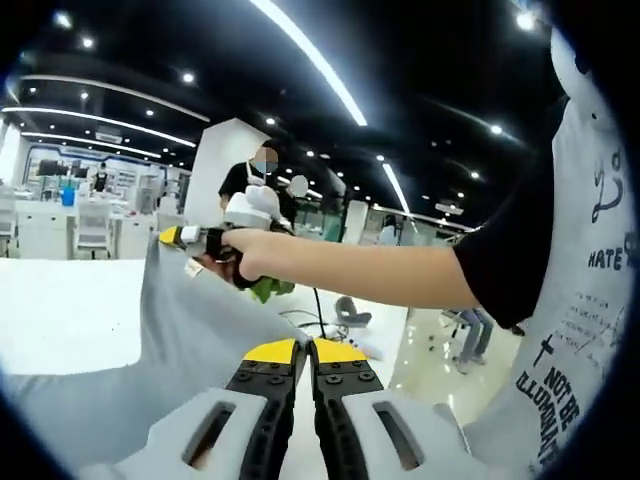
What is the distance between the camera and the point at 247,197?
About 0.292 m.
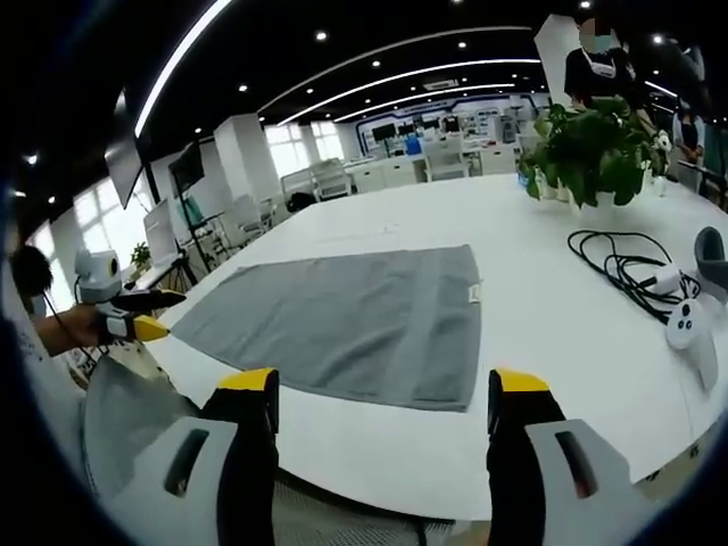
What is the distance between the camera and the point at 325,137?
About 6.069 m.
